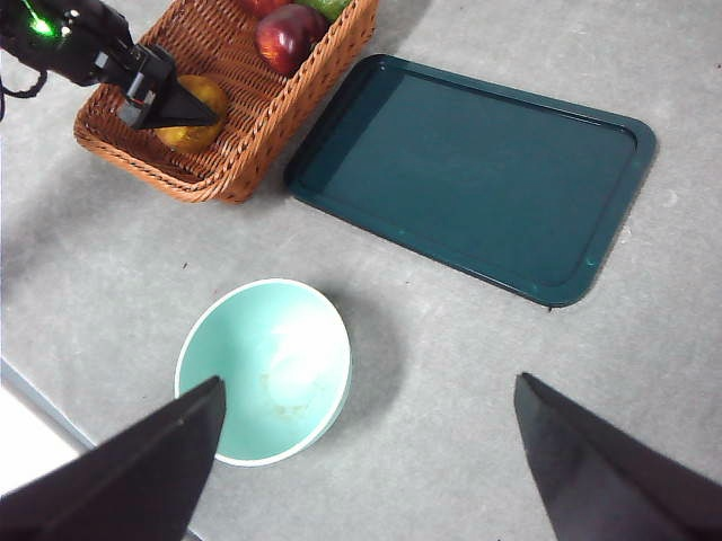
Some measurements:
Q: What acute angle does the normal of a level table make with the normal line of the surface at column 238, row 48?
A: approx. 1 degree
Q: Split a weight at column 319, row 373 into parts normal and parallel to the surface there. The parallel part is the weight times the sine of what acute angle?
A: approx. 2 degrees
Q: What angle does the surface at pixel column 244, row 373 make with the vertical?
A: approx. 26 degrees
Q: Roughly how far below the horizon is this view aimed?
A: approx. 62 degrees
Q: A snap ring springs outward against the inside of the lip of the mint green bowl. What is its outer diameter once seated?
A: approx. 11.3 centimeters
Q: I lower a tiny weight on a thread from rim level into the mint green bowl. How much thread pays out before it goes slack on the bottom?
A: approx. 5.8 centimeters
